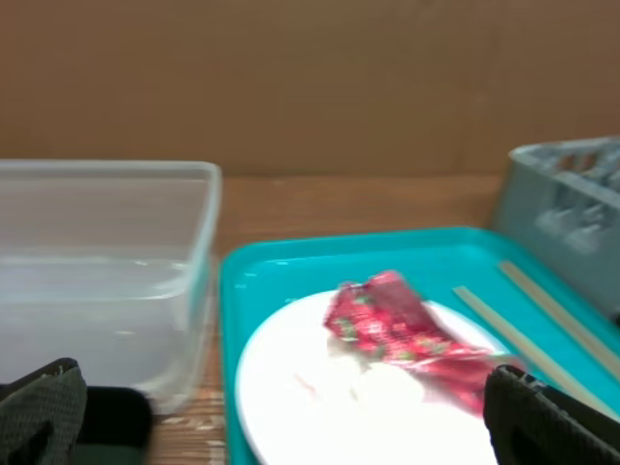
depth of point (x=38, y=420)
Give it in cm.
About 7.5 cm.

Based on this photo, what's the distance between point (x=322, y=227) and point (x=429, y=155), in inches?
9.3 in or so.

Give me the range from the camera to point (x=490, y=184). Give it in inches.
Approximately 24.6 in.

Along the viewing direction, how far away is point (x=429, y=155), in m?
0.628 m.

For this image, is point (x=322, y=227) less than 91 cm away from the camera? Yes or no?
Yes.

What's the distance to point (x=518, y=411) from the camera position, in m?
Maybe 0.084 m.

